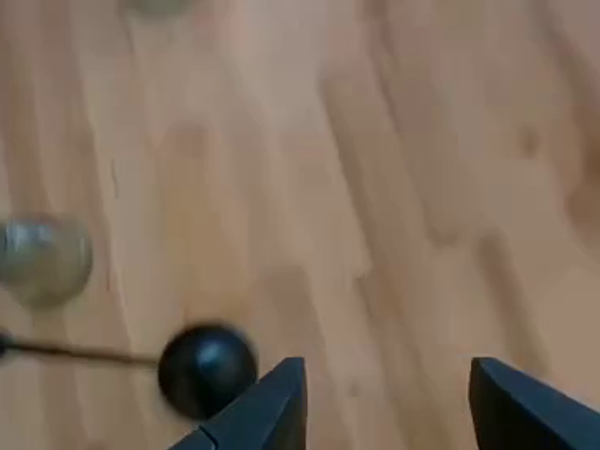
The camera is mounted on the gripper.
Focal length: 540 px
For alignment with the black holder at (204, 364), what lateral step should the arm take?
Left 0.105 m
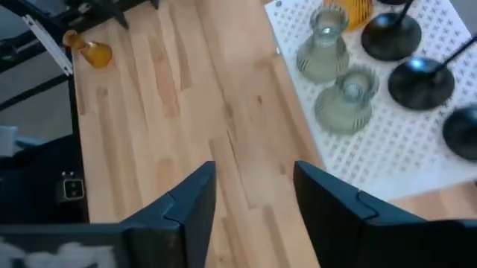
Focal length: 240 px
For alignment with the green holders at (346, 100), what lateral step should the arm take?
Right 0.122 m
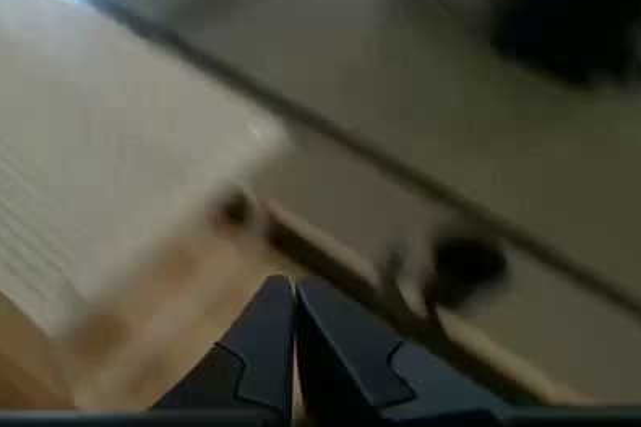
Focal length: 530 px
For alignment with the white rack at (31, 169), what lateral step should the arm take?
Left 0.148 m
